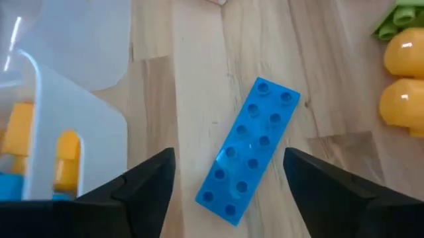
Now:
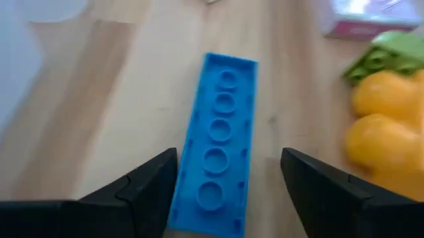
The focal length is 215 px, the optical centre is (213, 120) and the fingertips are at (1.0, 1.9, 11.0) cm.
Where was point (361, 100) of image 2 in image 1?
[391, 64]
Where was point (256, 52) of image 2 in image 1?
[277, 37]
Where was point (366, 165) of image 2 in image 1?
[402, 126]
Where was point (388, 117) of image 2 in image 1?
[418, 80]
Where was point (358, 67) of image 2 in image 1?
[386, 25]
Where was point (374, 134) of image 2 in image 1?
[405, 101]
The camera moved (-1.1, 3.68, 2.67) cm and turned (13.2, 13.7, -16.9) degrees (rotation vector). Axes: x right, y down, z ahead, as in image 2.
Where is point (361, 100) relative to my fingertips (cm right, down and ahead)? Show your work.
In image 1: (391, 64)
Lens distortion: small
Without the rotation = (391, 64) rotated by (-13.2, -13.7, 16.9) degrees = (317, 157)
Shift in y = 157 - 100 = 57 px
Pixels from centre = 157 - 120 = 37 px
Depth = (focal length * move down - pixels from centre * move ahead) / shift = (215 * 3.68 - 37 * 2.67) / 57 = (791.2 - 98.79) / 57 = 692.41 / 57 = 12.1 cm
Right of the camera = (x - centre x) * depth / focal length = (361 - 213) * 12.1 / 215 = 8.3 cm
Down from the camera = (y - centre y) * depth / focal length = (100 - 120) * 12.1 / 215 = -1.1 cm
From the fingertips = (right, down, depth) - fingertips = (8.3, -1.1, 12.1) - (1.0, 1.9, 11.0) = (7.3, -3.0, 1.1) cm
Between the fingers? no
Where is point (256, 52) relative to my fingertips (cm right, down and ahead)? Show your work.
In image 1: (277, 37)
Lens distortion: small
Without the rotation = (277, 37) rotated by (-13.2, -13.7, 16.9) degrees = (235, 105)
Shift in y = 105 - 52 = 53 px
Pixels from centre = 105 - 120 = -15 px
Depth = (focal length * move down - pixels from centre * move ahead) / shift = (215 * 3.68 - (-15) * 2.67) / 53 = (791.2 - (-40.05)) / 53 = 831.25 / 53 = 15.7 cm
Right of the camera = (x - centre x) * depth / focal length = (256 - 213) * 15.7 / 215 = 3.1 cm
Down from the camera = (y - centre y) * depth / focal length = (52 - 120) * 15.7 / 215 = -5.0 cm
From the fingertips = (right, down, depth) - fingertips = (3.1, -5.0, 15.7) - (1.0, 1.9, 11.0) = (2.1, -6.9, 4.7) cm
Between the fingers? no
